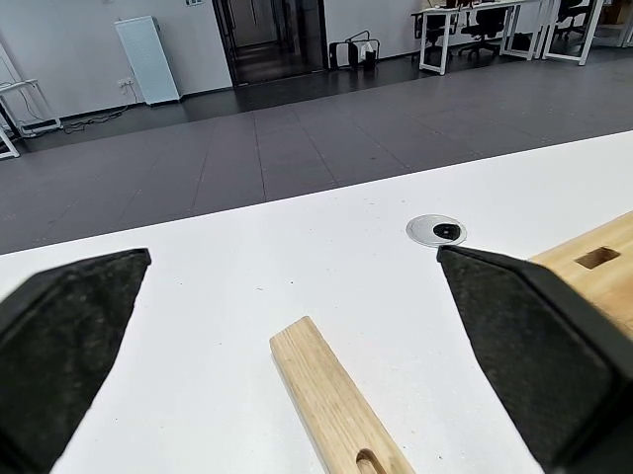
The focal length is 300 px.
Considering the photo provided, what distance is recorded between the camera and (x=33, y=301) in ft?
0.188

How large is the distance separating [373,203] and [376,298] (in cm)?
16.6

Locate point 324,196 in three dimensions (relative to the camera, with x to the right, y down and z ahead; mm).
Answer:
(16, -78, 436)

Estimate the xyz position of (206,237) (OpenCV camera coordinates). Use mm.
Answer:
(-142, -16, 396)

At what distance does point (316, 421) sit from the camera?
0.577 feet

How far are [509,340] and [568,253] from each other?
0.159 metres

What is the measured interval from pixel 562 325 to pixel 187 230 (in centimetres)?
42.5

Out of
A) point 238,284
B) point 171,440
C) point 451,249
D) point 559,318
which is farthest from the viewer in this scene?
point 238,284

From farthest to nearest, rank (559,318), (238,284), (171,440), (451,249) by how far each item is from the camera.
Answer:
(238,284) > (171,440) > (451,249) > (559,318)

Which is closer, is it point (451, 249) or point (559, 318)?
point (559, 318)

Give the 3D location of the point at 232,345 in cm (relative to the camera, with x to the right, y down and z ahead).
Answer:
(-7.0, 8.4, 26.1)

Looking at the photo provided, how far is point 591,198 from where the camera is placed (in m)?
0.350

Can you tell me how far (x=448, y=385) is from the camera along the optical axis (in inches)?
8.06

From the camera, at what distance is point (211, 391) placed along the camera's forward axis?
0.229 m

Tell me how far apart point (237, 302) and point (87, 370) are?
9.19 inches

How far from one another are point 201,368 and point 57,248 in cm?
32.5

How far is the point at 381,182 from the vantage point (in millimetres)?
446

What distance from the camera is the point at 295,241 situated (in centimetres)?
36.3

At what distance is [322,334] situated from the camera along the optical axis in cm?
25.6

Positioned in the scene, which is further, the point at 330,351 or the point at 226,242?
the point at 226,242

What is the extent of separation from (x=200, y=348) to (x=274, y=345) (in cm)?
8.6

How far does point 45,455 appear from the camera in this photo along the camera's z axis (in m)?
0.058

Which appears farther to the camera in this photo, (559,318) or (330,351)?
(330,351)
